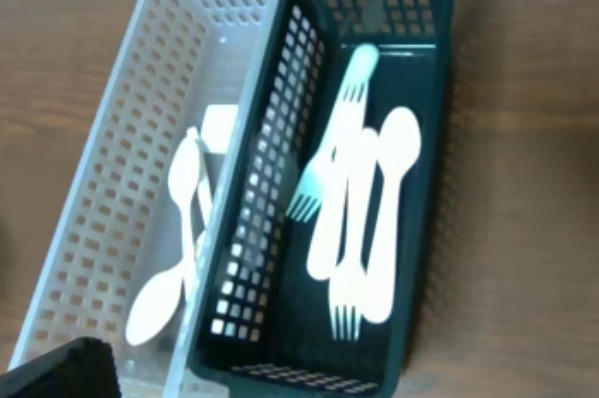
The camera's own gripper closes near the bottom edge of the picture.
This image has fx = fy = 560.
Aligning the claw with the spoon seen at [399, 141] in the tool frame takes 0.7 inches to the right and 2.8 inches down.
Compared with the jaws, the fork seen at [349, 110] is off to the left.
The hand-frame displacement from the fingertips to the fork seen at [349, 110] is 0.8 inches to the left, 2.2 inches down and 13.6 inches forward.
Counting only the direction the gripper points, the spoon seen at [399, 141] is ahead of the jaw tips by 12.6 inches.
